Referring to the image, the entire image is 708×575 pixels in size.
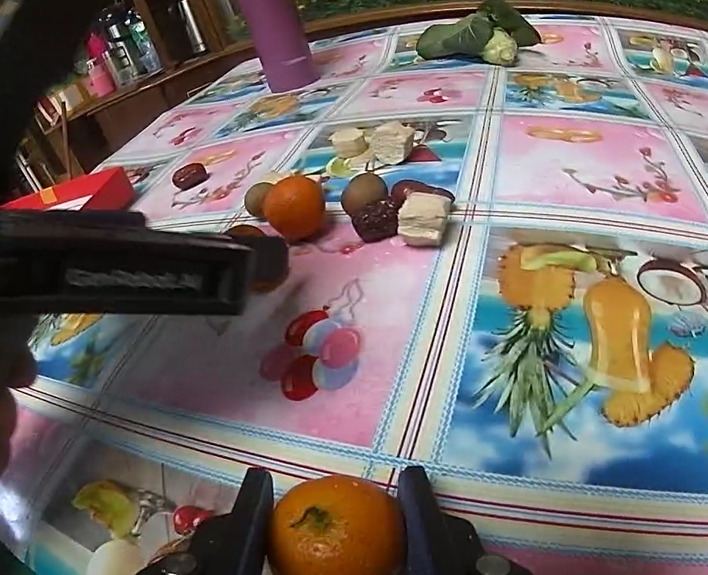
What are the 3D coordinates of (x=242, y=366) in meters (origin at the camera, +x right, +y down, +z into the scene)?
(-0.045, 0.031, 0.177)

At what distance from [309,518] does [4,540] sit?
0.159 m

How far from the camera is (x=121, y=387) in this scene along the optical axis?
0.185 metres

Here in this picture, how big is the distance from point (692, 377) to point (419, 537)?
0.380 ft

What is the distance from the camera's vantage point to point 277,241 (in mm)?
185

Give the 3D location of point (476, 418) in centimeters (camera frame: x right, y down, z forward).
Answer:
(3.9, 4.0, 13.5)

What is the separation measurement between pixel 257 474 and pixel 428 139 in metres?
0.262

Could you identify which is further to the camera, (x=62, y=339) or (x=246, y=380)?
(x=62, y=339)

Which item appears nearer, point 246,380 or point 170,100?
point 246,380

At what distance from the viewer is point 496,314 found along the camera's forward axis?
0.168m

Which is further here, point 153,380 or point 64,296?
point 153,380

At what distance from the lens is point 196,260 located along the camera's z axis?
12.0 centimetres

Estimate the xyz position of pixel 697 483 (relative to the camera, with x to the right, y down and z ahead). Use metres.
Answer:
(0.104, 0.052, 0.096)

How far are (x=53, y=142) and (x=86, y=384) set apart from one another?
7.385ft

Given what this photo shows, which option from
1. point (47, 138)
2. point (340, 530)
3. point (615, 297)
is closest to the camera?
point (340, 530)

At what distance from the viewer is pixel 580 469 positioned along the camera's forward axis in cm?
11.2

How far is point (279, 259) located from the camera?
0.187m

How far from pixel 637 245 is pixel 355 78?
1.316 ft

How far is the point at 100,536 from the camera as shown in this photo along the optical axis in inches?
4.95

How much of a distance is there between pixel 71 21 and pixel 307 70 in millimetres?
468

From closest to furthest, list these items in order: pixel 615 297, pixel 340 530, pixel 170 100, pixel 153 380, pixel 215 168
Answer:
1. pixel 340 530
2. pixel 615 297
3. pixel 153 380
4. pixel 215 168
5. pixel 170 100

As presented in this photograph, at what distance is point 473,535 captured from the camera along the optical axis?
8.2cm

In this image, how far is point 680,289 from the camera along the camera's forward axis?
156 millimetres
